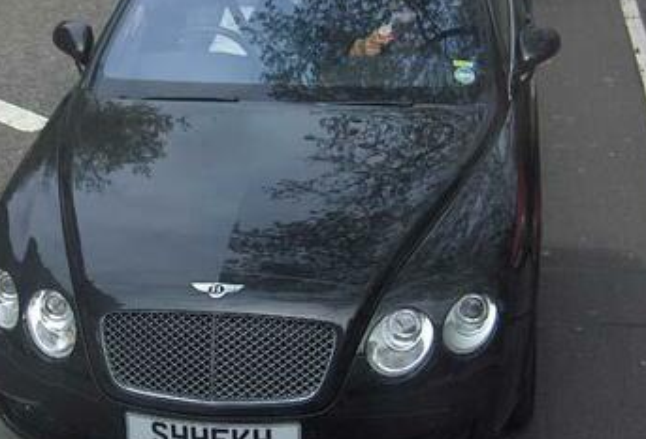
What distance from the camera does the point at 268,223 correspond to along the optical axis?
455 cm

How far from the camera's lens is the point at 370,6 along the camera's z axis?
18.6 ft

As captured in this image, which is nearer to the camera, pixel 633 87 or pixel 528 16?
pixel 528 16

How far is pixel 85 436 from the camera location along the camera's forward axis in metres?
4.33

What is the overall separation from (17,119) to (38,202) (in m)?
3.72

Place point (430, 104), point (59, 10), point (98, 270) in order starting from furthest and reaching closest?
point (59, 10) > point (430, 104) > point (98, 270)

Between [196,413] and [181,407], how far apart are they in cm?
5

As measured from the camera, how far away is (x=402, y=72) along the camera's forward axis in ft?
17.7

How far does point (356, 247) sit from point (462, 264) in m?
0.34

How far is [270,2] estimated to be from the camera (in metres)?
5.72

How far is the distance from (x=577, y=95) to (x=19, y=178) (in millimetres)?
4580

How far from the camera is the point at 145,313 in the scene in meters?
4.24

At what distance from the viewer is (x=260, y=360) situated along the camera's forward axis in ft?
13.8

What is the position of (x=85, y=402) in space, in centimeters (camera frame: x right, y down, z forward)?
(-74, 57, 429)

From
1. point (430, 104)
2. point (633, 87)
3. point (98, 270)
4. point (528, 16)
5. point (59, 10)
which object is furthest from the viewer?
point (59, 10)

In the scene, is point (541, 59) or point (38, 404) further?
point (541, 59)

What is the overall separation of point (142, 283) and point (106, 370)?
288 mm

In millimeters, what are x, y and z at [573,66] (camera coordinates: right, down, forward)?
(1677, -1023, 9221)

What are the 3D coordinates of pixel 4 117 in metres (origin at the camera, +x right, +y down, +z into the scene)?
(-1.97, -0.63, 8.40)

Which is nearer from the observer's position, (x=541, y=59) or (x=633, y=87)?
(x=541, y=59)

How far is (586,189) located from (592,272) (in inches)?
39.8

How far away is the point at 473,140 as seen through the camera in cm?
501

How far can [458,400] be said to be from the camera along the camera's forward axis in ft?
14.0
